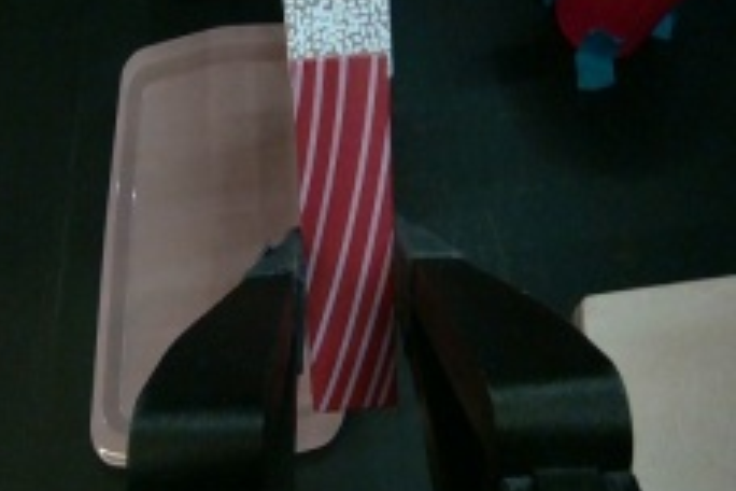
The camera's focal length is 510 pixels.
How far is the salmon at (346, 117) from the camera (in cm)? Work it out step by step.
Real size ≈ 2.1 cm
Edge pixels: (299, 120), (389, 115)
Apparent size = √((389 - 299)² + (120 - 115)²) = 90 px
Depth = focal length × real size / apparent size = 510 × 2.1 / 90 = 11.9 cm
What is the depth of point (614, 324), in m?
0.170
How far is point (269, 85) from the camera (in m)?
0.341
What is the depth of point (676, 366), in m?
0.164
